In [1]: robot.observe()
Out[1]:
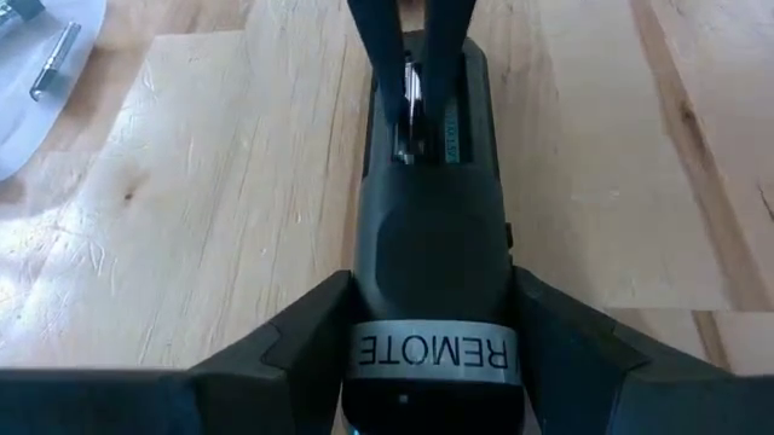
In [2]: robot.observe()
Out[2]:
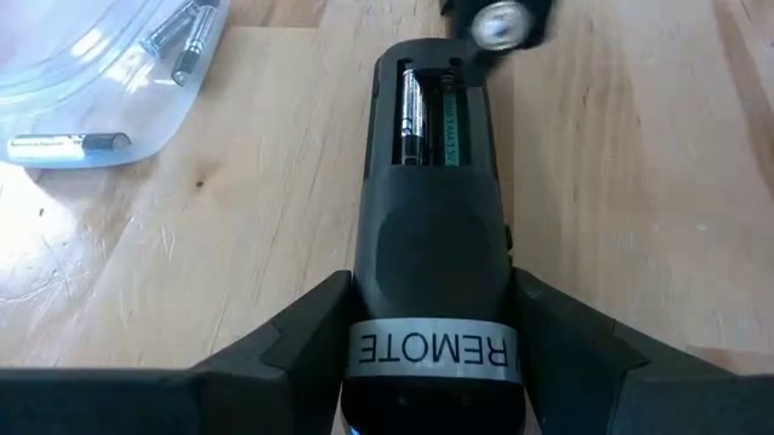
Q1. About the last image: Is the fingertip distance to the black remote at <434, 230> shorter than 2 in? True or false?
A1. True.

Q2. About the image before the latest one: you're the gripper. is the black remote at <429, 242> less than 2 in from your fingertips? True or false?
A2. True.

